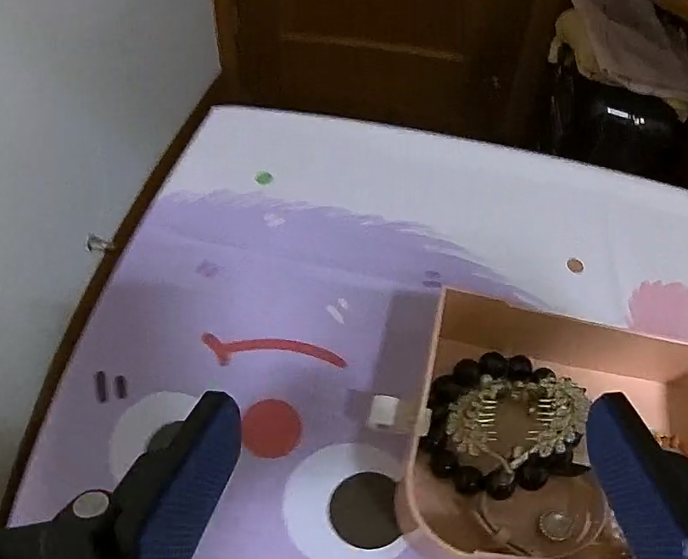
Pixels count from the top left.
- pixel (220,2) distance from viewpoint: 130cm
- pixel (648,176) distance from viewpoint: 100cm
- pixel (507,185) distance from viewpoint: 38cm
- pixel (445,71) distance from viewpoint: 137cm
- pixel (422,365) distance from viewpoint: 29cm
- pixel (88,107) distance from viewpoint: 90cm
